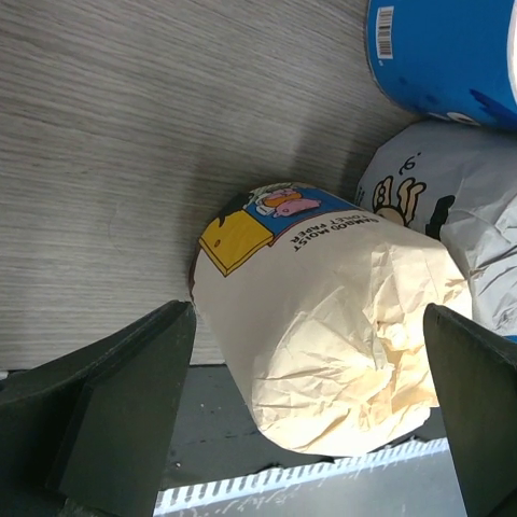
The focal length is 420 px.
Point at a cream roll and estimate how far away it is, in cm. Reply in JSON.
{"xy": [327, 324], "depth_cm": 15.9}
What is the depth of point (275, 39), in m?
0.22
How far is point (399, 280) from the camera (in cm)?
16.7
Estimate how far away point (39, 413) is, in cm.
6.5
